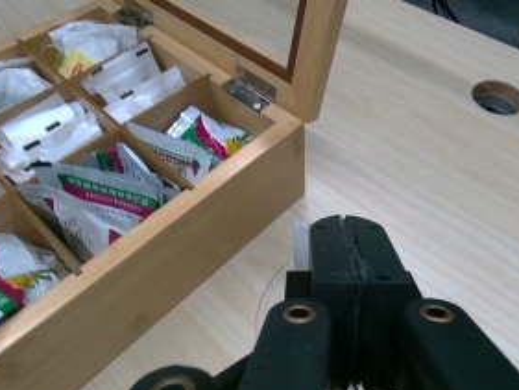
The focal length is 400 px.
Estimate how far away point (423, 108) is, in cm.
36.7
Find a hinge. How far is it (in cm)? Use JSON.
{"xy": [246, 87], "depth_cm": 27.0}
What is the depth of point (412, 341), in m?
0.068
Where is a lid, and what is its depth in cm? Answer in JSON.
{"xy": [290, 60], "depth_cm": 24.0}
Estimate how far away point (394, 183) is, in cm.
31.8
